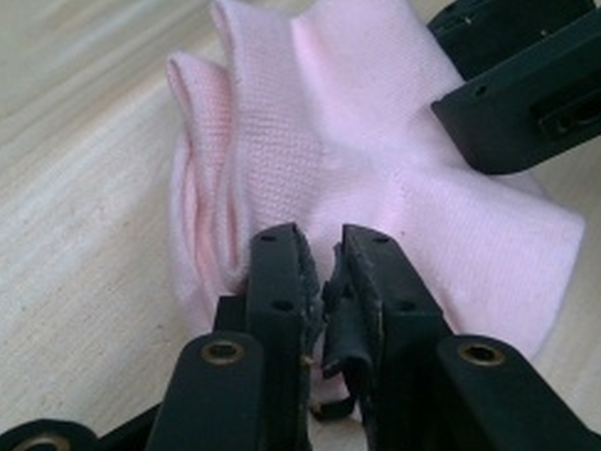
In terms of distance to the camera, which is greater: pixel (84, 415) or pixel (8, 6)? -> Pixel (8, 6)
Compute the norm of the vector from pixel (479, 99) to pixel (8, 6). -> Around 125 millimetres
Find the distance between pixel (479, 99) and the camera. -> Around 107 millimetres
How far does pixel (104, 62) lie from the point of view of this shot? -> Around 143 millimetres
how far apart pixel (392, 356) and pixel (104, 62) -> Around 117 millimetres
